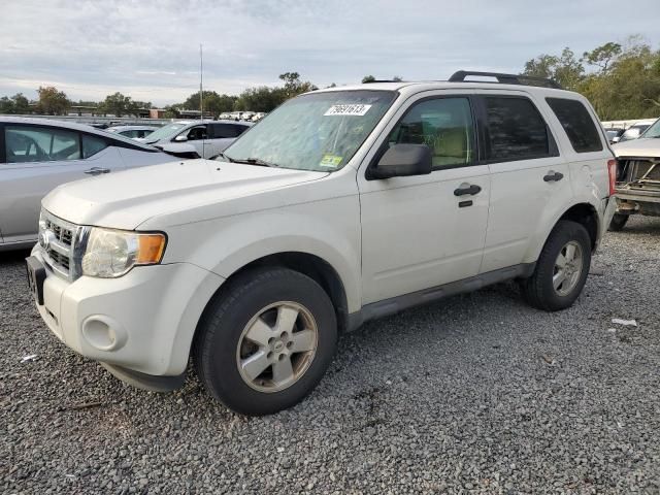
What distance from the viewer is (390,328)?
418 cm

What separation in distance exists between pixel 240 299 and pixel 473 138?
2.09 meters

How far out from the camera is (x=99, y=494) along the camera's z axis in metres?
2.31

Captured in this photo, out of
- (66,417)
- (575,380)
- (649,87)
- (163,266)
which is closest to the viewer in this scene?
(163,266)

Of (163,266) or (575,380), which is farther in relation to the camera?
(575,380)

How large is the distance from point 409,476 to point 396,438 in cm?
28

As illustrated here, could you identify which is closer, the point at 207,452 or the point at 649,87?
the point at 207,452

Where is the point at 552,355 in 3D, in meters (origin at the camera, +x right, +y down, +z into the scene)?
(1.57, 0.76, 3.76)

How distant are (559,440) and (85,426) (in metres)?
2.47

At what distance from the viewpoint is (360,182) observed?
10.1ft

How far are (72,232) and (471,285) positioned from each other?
8.61 feet

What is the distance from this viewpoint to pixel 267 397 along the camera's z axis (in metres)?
2.86

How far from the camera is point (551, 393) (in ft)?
10.6

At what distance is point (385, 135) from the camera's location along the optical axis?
323 centimetres

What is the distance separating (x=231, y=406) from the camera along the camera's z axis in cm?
277

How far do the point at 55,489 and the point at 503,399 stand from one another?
7.79ft

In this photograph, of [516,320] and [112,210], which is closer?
[112,210]

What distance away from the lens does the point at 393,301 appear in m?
3.41

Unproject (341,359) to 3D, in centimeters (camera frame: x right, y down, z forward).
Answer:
(8, 77, 364)

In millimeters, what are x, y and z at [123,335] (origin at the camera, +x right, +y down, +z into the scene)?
(-946, 403, 2434)

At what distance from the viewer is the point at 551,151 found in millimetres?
4227

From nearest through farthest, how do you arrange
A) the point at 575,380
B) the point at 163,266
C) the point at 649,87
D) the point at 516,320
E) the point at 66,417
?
the point at 163,266 < the point at 66,417 < the point at 575,380 < the point at 516,320 < the point at 649,87
